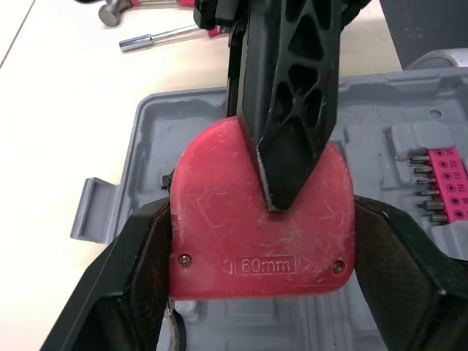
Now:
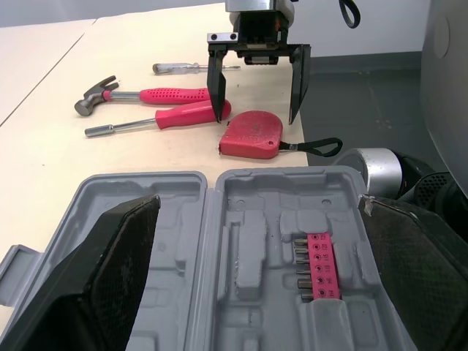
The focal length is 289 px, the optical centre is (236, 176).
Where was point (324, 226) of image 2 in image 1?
[449, 140]
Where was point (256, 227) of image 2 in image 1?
[365, 145]
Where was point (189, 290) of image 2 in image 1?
hidden
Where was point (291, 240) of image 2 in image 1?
[407, 158]
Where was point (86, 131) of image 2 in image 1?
[121, 44]
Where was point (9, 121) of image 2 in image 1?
[20, 38]
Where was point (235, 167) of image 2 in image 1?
hidden
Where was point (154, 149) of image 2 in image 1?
[209, 61]
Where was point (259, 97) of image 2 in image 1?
out of view
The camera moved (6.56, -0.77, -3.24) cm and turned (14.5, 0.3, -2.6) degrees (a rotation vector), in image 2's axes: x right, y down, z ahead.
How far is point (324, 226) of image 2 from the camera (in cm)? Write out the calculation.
Match in image 1: (449, 140)
Lens distortion: small
Corrected for the turn = (449, 140) rotated by (-14.5, -0.3, 2.6) degrees = (447, 223)
Disparity in x = 447 - 324 = 123 px
Pixels from centre = 447 - 236 = 211 px
Depth = (focal length × move right - pixels from centre × move ahead) / disparity = (289 × 6.56 - 211 × (-3.24)) / 123 = (1895.84 - (-683.64)) / 123 = 2579.48 / 123 = 21.0 cm
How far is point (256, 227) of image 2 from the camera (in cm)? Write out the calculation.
Match in image 1: (365, 145)
Lens distortion: small
Corrected for the turn = (365, 145) rotated by (-14.5, -0.3, 2.6) degrees = (364, 224)
Disparity in x = 364 - 256 = 108 px
Pixels from centre = 364 - 236 = 128 px
Depth = (focal length × move right - pixels from centre × move ahead) / disparity = (289 × 6.56 - 128 × (-3.24)) / 108 = (1895.84 - (-414.72)) / 108 = 2310.56 / 108 = 21.4 cm
